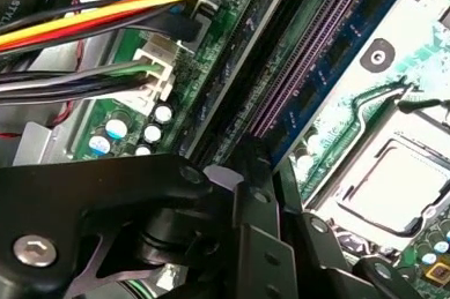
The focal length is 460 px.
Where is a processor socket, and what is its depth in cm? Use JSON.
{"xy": [408, 166], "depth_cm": 17.5}
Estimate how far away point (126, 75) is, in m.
0.132
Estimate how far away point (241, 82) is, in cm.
15.9
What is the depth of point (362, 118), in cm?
16.8
